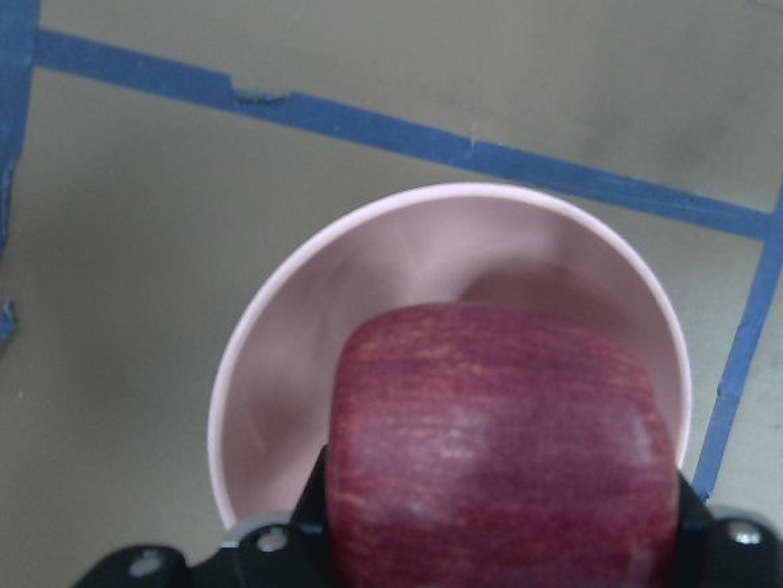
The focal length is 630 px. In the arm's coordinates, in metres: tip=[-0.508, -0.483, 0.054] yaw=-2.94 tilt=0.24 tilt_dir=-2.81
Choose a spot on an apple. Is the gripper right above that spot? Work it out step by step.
Apple: at (502, 479)
Where the gripper would land: (488, 475)
Gap right in the image ≈ -0.009 m, after correcting for the viewing angle (in raw pixels, the point is right of the landing spot)
Gap up in the image ≈ 0.016 m
Image right, in the arm's axes = (cos(yaw), sin(yaw)) = (cos(-2.94), sin(-2.94)) = (-0.980, -0.200)
Image up, in the arm's axes = (-sin(yaw), cos(yaw)) = (0.200, -0.980)
Move = gap right × image right + gap up × image up = -0.009 × (-0.980, -0.200) + 0.016 × (0.200, -0.980) = (0.012, -0.014) m
New position = tip + move = (-0.508, -0.483) + (0.012, -0.014) = (-0.496, -0.497) m
Distance to move = √(0.012² + (-0.014)²) = 0.018 m
Lined up (within 0.02 m)? 0.018 < 0.02, so yes
